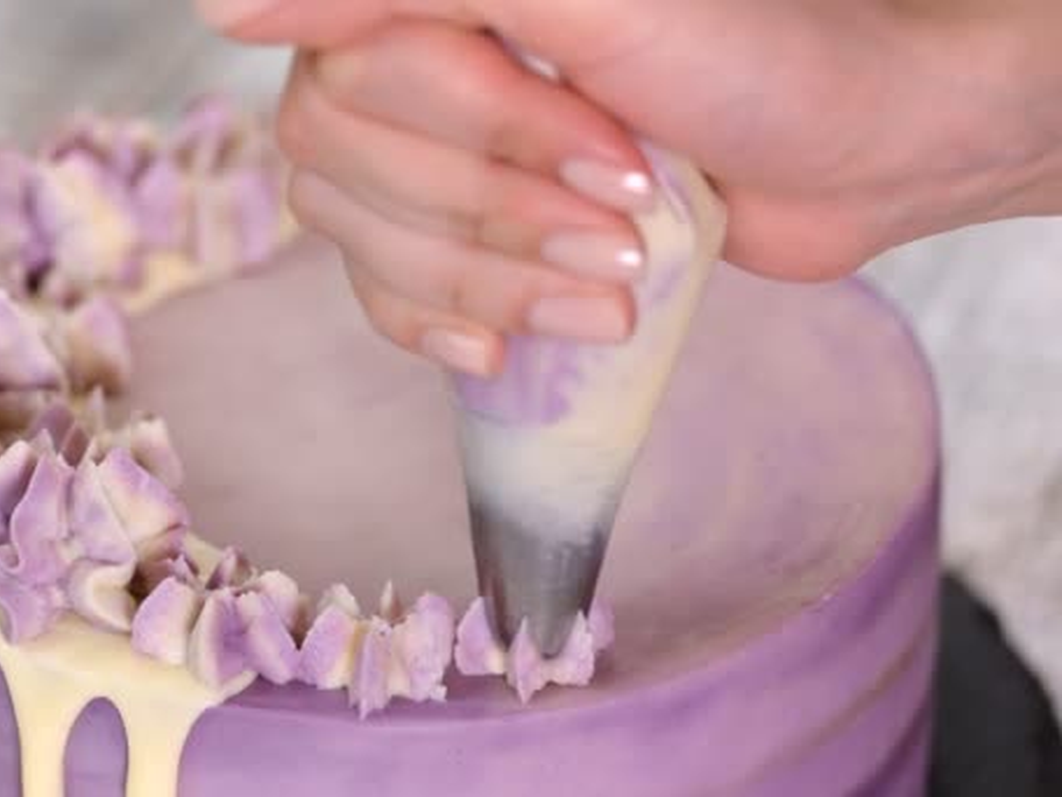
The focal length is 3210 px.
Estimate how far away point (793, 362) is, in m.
0.66
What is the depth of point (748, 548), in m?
0.60
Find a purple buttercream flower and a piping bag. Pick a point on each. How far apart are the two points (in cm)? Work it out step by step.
Purple buttercream flower: pixel (527, 653), depth ≈ 55.2 cm
Piping bag: pixel (578, 427), depth ≈ 52.6 cm
Gap in the image plane ≈ 4.0 cm
Depth gap = 55.2 − 52.6 = 2.6 cm
Distance = √(gap in the image plane² + depth gap²) = √(4.0² + 2.6²) = 4.8 cm
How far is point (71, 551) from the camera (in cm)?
56.2
